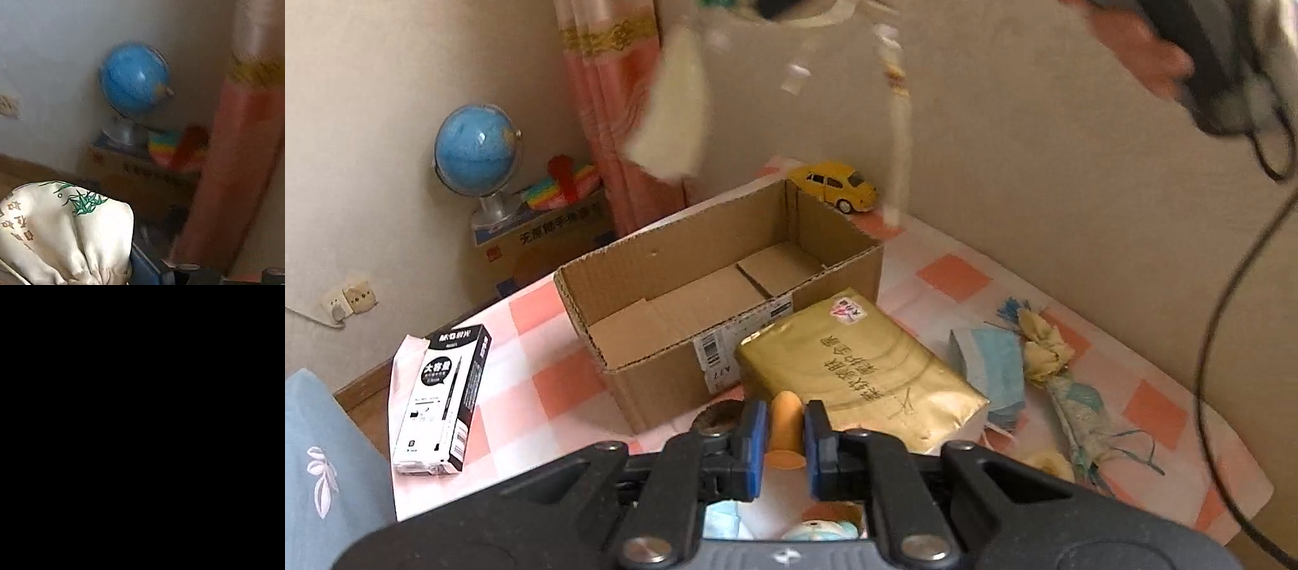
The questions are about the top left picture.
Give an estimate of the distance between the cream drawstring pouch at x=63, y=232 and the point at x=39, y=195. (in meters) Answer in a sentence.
The straight-line distance between the cream drawstring pouch at x=63, y=232 and the point at x=39, y=195 is 0.021 m.
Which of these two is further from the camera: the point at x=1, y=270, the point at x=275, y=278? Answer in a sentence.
Comparing the point at x=275, y=278 and the point at x=1, y=270, the more distant object is the point at x=1, y=270.
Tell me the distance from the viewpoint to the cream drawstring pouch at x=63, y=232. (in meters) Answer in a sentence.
From the lens, the cream drawstring pouch at x=63, y=232 is about 0.136 m away.
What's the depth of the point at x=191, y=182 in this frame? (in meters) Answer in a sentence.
The point at x=191, y=182 lies at roughly 1.068 m from the camera.
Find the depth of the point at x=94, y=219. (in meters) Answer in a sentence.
The range from the camera to the point at x=94, y=219 is 0.138 m.
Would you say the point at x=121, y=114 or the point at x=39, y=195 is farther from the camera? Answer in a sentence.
Of the point at x=121, y=114 and the point at x=39, y=195, the more remote from the camera is the point at x=121, y=114.
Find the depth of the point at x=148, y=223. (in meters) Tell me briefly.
The depth at the point at x=148, y=223 is 1.168 m.
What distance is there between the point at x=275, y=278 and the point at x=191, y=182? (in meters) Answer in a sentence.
The Euclidean distance from the point at x=275, y=278 to the point at x=191, y=182 measures 0.982 m.
